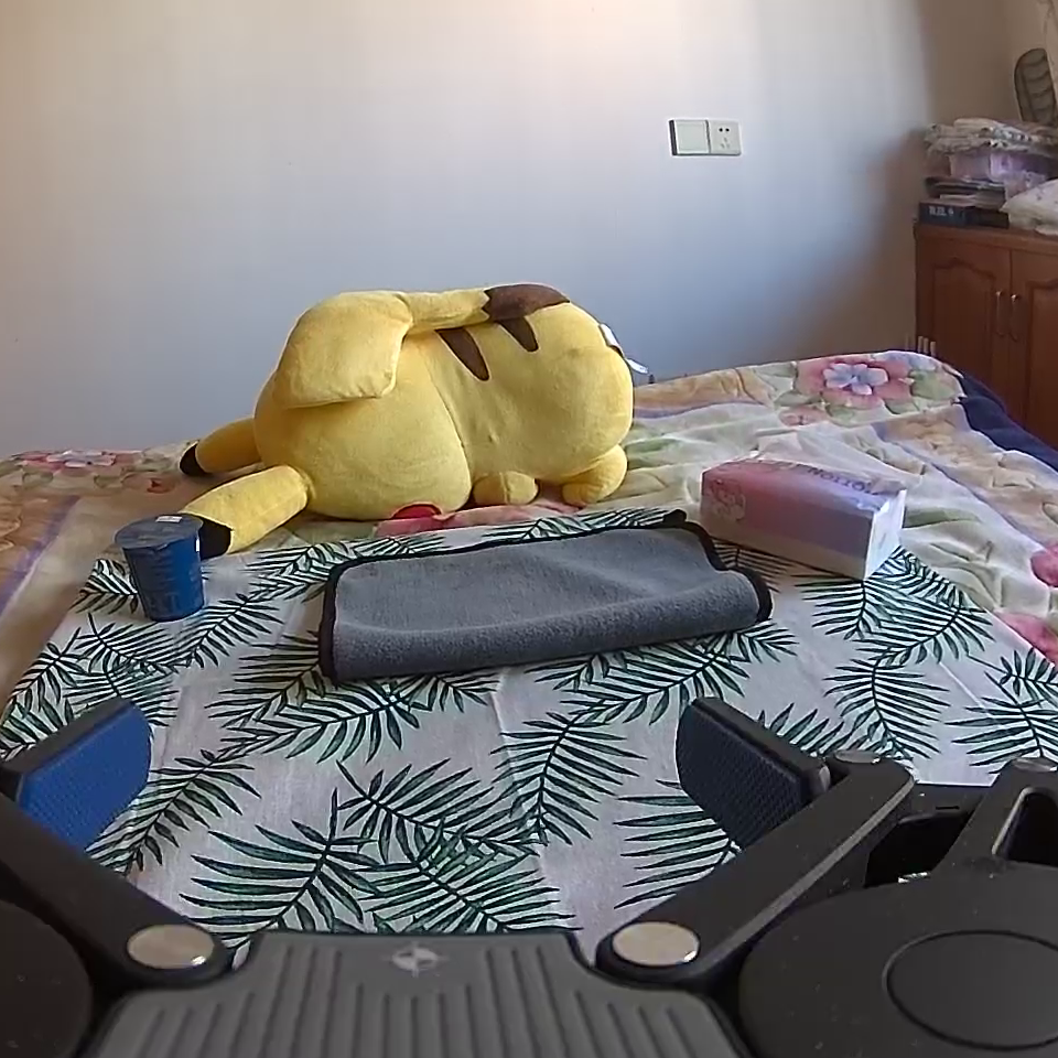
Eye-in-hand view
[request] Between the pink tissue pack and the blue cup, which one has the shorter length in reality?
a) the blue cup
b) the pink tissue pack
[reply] a
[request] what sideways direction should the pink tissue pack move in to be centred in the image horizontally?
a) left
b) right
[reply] a
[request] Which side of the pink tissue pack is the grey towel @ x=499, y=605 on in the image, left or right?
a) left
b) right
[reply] a
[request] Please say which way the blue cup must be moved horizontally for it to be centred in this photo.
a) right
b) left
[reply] a
